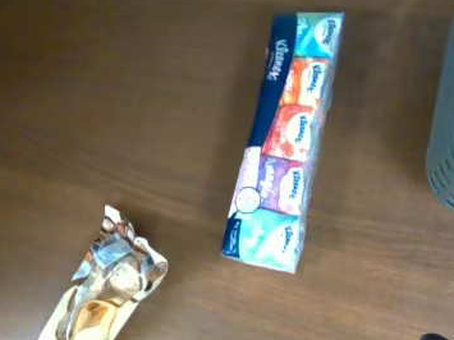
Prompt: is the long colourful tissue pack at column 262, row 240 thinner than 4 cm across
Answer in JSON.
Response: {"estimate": false}

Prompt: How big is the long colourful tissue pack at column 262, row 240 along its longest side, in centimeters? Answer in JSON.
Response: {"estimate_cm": 26.6}

